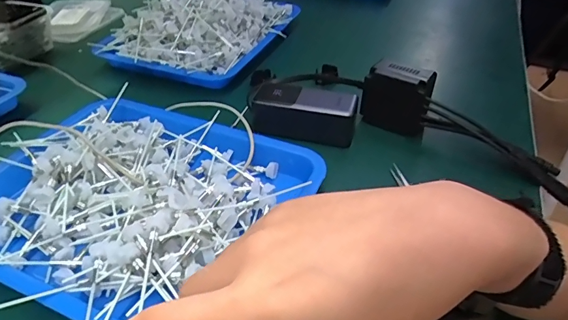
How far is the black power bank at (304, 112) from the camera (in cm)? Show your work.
Edges: (252, 105), (355, 122)
Real span ≈ 13.6 cm
Span in the image = √((355 − 252)² + (122 − 105)²) = 104 px
Focal length ≈ 410 px
Depth = focal length × real span ÷ span in the image = 410 × 13.6 ÷ 104 = 53.6 cm
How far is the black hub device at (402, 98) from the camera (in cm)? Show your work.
Edges: (403, 63), (386, 130)
Real span ≈ 9.0 cm
Span in the image = √((403 − 386)² + (130 − 63)²) = 69 px
Depth = focal length × real span ÷ span in the image = 410 × 9.0 ÷ 69 = 53.5 cm
